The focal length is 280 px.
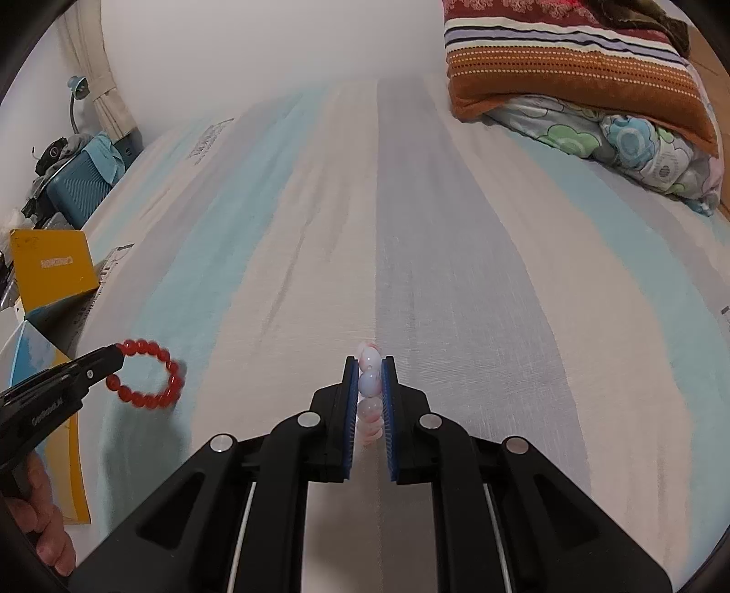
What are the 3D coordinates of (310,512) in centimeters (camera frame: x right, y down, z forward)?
(-4.0, 14.0, 14.2)

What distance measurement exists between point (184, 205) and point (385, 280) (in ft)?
1.482

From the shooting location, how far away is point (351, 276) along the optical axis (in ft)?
0.876

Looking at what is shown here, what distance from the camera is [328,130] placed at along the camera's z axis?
0.541 meters

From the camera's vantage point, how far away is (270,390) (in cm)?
20.1

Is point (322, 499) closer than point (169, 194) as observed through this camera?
Yes

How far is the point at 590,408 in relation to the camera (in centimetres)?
15.6

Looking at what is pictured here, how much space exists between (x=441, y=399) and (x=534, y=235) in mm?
222

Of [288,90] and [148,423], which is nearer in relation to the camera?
[148,423]

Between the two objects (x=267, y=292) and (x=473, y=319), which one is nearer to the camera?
(x=473, y=319)

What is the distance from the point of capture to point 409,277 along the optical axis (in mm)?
259

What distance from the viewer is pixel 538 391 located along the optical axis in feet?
0.573

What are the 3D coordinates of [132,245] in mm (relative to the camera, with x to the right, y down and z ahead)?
(-470, -104, 396)

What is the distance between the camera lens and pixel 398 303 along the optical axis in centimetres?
24.1

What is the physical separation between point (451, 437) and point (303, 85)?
1074 millimetres

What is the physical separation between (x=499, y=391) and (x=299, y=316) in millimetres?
176

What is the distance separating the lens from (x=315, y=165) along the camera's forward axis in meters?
0.440
